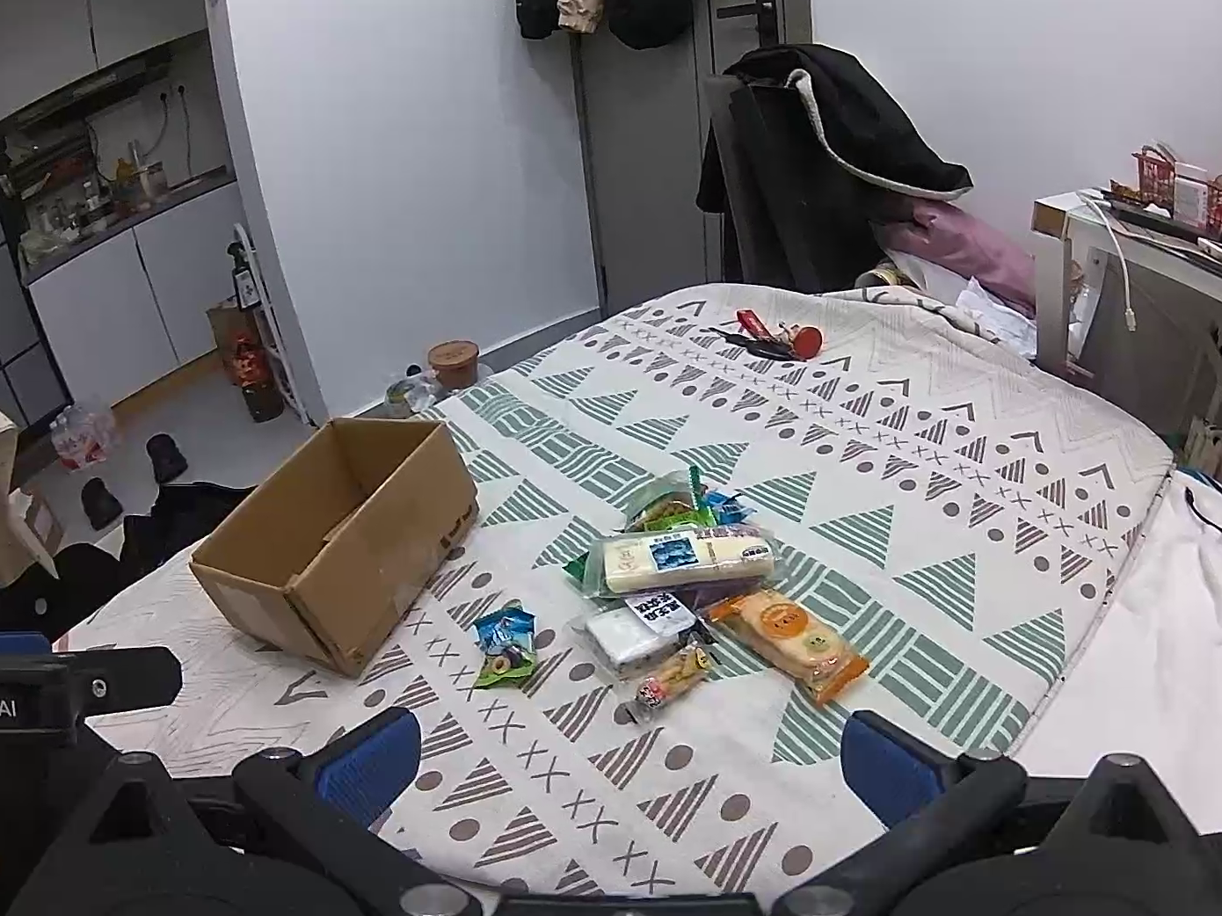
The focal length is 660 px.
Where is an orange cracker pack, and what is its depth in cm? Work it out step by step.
Position in the image: (796, 645)
Endpoints: (770, 662), (809, 611)
Size in pixels = sqrt((809 - 770)^2 + (662 - 611)^2) = 64 px
Actual size: about 4.1 cm
Distance from the camera = focal length * actual size / size in pixels = 660 * 4.1 / 64 = 42.3 cm
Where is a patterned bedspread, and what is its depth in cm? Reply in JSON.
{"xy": [919, 469], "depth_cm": 54.8}
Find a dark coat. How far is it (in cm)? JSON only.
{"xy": [869, 114], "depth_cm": 77.1}
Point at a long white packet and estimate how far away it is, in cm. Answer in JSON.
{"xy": [686, 562], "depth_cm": 42.9}
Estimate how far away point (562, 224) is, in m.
1.74
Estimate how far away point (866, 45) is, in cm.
90.7
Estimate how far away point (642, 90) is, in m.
1.37
